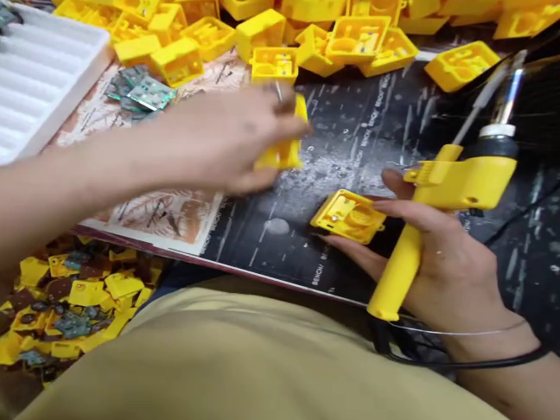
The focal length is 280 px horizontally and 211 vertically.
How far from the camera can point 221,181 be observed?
0.16 meters

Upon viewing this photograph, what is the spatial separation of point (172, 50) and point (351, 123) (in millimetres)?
194

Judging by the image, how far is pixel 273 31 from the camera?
10.30 inches

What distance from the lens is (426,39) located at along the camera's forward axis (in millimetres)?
308

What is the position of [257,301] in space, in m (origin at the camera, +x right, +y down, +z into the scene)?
(-0.026, 0.127, 0.302)

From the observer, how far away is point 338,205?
243mm

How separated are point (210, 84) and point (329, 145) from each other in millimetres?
152

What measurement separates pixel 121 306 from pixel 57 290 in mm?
105

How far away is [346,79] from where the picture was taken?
29.1 centimetres

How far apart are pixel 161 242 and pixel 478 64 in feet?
1.19

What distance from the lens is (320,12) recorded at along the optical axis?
0.25 metres

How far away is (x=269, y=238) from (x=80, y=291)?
0.34 meters

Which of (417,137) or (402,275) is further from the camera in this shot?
(417,137)

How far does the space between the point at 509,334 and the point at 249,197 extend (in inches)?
8.35

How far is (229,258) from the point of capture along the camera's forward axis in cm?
24.7

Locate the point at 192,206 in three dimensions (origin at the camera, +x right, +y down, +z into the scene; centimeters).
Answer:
(-8.3, -0.4, 25.0)

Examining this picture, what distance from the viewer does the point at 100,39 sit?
0.24 m

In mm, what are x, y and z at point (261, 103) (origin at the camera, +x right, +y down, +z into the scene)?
(-11, -83, 158)

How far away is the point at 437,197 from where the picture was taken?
0.615 feet
